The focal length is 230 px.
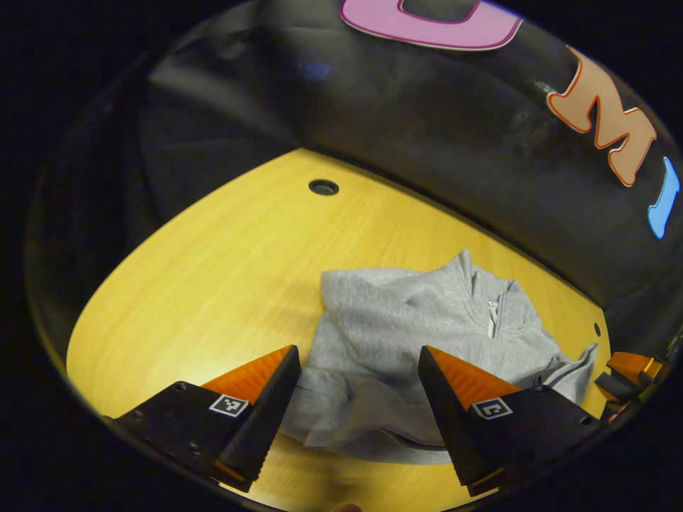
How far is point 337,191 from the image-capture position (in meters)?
0.369

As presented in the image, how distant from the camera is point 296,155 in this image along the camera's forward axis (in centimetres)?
42.7

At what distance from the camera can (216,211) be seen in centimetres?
28.6

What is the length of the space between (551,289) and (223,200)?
2.166 ft

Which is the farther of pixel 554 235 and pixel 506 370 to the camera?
pixel 554 235

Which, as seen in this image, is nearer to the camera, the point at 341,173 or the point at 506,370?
the point at 506,370

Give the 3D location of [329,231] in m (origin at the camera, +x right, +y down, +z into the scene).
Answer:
(-0.016, -0.037, 0.305)

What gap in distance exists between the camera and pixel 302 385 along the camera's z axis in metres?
0.157

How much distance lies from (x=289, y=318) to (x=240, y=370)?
10.8 centimetres

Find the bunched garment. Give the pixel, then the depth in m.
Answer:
[420,340], 0.190 m

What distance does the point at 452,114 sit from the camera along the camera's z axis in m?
0.245

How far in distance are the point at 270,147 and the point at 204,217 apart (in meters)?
0.211

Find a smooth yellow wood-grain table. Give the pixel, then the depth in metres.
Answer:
(228, 271), 0.231 metres

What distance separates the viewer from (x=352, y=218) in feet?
1.088

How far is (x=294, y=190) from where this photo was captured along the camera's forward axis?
13.76 inches

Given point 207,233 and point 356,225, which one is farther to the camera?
point 356,225

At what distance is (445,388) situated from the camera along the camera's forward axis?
84mm

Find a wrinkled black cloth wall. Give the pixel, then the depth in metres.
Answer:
(448, 141), 0.289 metres

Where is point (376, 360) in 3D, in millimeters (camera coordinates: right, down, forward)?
(28, 102, 174)

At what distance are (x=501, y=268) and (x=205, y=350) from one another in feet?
1.496
